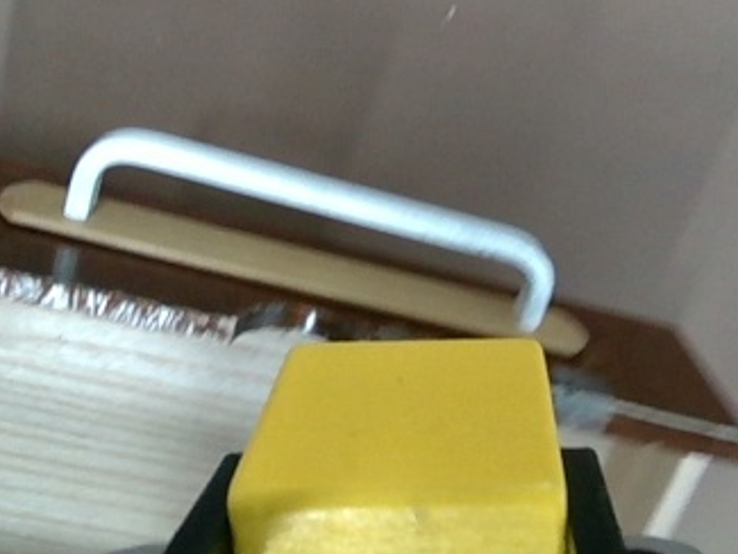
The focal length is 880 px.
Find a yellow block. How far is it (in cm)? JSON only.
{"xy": [398, 496], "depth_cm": 12.3}
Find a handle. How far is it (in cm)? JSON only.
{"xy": [225, 169], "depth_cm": 28.2}
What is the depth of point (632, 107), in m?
0.450
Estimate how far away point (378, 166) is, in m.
0.445
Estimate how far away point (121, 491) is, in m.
0.354
